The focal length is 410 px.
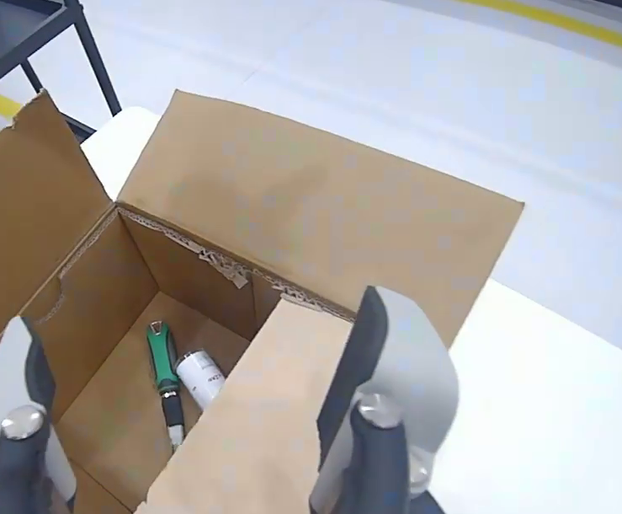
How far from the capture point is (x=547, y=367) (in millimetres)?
450

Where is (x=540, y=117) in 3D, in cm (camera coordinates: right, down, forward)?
(80.4, -48.4, 162.4)

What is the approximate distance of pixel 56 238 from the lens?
12.35 inches

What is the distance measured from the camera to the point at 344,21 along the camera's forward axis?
1.954 meters

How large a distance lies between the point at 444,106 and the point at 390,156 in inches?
57.10

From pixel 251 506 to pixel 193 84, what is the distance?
5.768 ft

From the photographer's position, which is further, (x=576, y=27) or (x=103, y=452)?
(x=576, y=27)

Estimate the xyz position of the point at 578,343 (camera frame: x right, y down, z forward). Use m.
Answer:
(0.273, 0.092, 0.465)

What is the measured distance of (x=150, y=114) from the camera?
666 millimetres

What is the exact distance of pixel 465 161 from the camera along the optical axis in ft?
4.951

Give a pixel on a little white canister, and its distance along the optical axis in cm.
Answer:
(197, 376), 39.6 cm

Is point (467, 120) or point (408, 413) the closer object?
point (408, 413)

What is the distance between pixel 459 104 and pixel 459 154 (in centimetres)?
25.9

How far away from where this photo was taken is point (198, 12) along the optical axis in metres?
2.015

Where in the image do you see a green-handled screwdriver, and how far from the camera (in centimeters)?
(162, 355), 41.5 centimeters

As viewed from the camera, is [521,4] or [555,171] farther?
[521,4]

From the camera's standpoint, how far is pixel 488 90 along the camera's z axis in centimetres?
170.1

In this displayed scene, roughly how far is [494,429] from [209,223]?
0.333m

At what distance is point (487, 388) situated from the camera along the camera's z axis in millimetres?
436
